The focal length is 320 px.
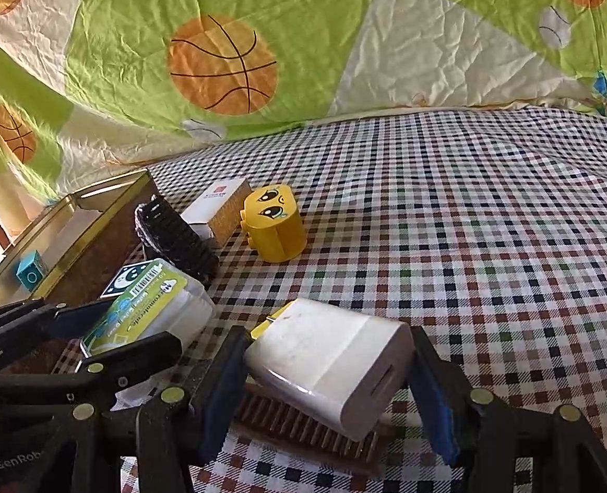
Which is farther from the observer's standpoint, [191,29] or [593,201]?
[191,29]

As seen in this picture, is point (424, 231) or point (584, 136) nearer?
point (424, 231)

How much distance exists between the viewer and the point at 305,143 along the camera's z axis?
0.395m

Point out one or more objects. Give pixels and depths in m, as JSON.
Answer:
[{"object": "white charger", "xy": [332, 365], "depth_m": 0.086}]

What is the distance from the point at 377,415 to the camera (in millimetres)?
88

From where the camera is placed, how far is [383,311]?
0.168m

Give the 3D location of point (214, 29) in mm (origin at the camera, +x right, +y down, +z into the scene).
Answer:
(-123, -286, 343)

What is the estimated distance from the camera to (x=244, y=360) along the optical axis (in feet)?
0.341

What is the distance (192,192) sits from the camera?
14.42 inches

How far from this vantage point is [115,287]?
7.16 inches

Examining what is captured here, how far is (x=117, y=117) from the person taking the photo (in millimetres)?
445

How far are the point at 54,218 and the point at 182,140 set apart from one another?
0.792 feet

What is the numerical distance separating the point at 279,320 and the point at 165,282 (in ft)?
0.266

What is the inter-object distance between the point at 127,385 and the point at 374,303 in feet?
0.440

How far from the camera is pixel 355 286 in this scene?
188 mm

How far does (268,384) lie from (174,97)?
444mm

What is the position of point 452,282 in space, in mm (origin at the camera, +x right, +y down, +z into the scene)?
(86, 21, 171)

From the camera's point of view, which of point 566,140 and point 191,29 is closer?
point 566,140
